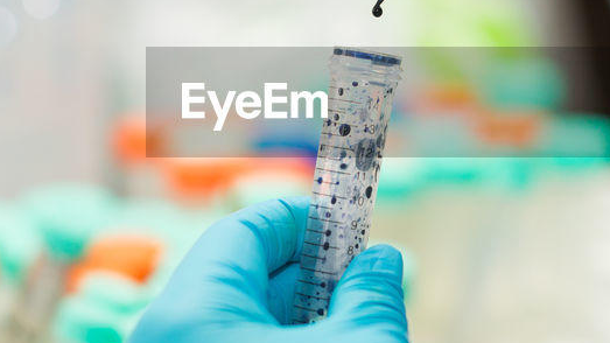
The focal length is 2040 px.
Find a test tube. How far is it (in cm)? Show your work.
Location: (343, 173)
Edges: (307, 322), (370, 54)
Apparent size = sqrt((370 - 307)^2 + (322 - 54)^2) = 275 px
Actual size: about 7.5 cm
Distance = focal length * actual size / apparent size = 2040 * 7.5 / 275 = 55.6 cm
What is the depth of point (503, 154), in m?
0.808
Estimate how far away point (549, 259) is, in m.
0.834
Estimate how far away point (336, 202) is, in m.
0.555
